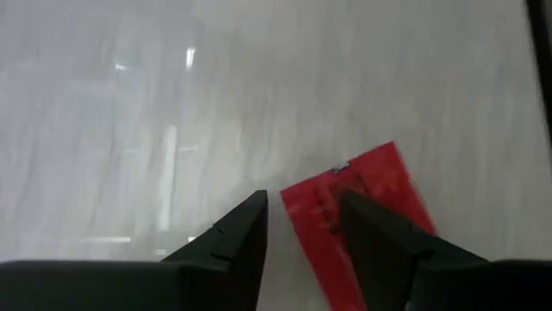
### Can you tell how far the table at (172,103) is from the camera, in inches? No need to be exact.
About 5 in.

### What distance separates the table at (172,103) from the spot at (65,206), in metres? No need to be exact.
About 0.06 m.

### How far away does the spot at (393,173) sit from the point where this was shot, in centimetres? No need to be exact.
About 12 cm.

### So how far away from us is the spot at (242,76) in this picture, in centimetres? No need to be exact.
About 13 cm.

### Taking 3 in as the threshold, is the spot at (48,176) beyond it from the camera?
Yes.

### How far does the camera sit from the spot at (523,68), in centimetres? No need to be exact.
About 14 cm.

